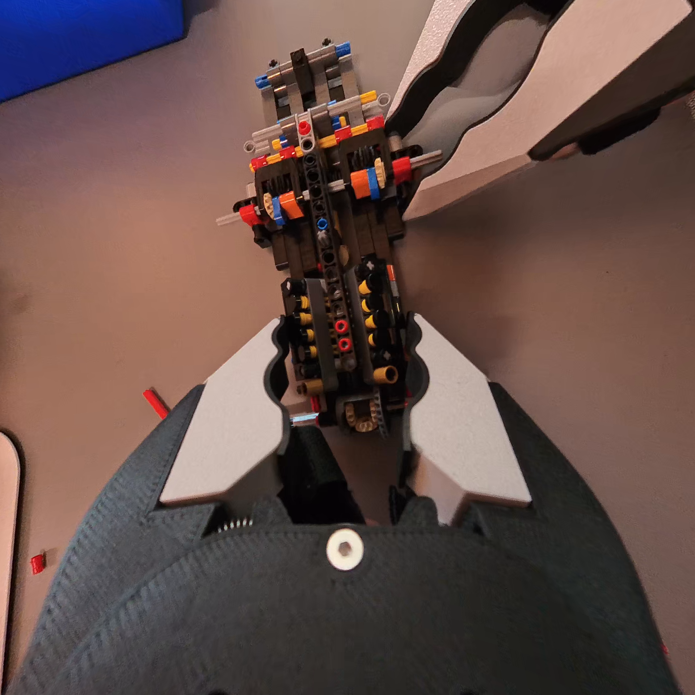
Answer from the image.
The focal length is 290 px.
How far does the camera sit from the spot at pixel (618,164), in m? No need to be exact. 0.14 m
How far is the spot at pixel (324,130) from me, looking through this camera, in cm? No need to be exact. 15 cm
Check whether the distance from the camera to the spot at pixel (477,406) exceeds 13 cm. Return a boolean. false
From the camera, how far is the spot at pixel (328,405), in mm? 139 mm
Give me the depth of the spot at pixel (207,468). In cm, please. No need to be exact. 7 cm
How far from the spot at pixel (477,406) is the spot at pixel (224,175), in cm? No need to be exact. 20 cm
